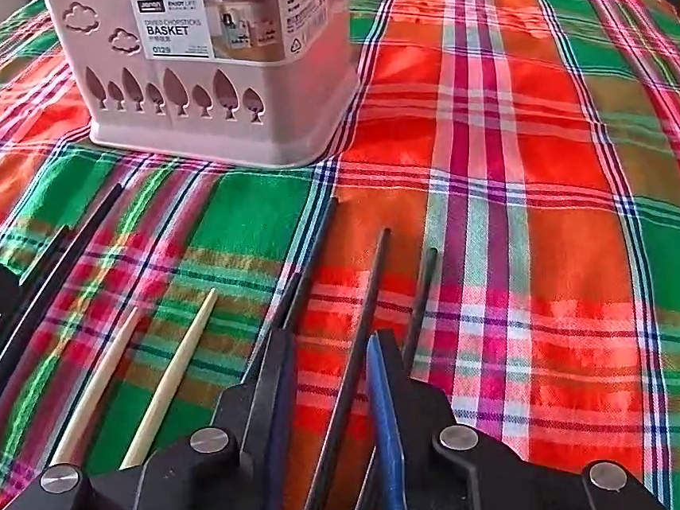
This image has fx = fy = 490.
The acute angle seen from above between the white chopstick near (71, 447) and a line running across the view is 77 deg.
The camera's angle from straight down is 40 deg.
